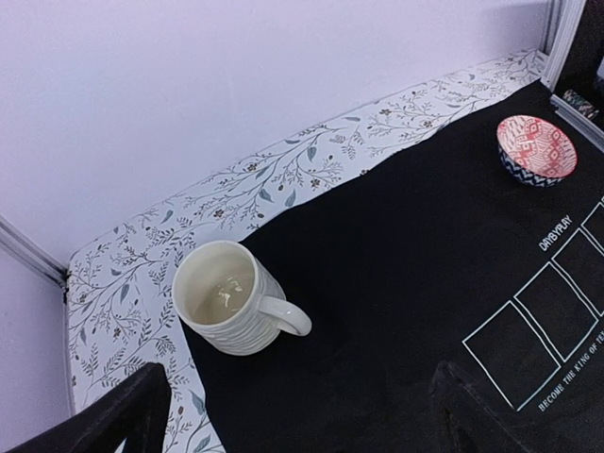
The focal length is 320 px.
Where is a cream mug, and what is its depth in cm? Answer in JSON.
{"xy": [227, 297], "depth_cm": 34.3}
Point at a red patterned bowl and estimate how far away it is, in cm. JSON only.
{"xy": [538, 153], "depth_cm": 36.7}
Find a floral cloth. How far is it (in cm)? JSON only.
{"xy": [123, 323], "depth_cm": 37.5}
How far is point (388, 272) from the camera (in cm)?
33.9
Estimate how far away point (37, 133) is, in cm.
32.0
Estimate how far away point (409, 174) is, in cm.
41.1
